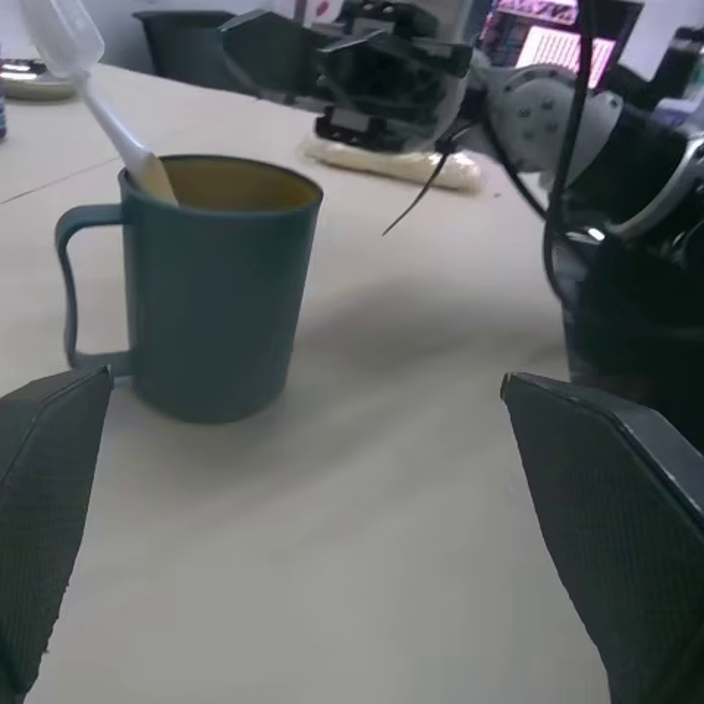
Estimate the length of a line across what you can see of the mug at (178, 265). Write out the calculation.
Real size ≈ 10.9 cm
Edge pixels: (151, 405), (200, 156)
Size in pixels = √((200 - 151)² + (405 - 156)²) = 254 px
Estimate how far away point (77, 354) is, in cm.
25.2
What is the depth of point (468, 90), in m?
0.30
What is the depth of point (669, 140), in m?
0.30
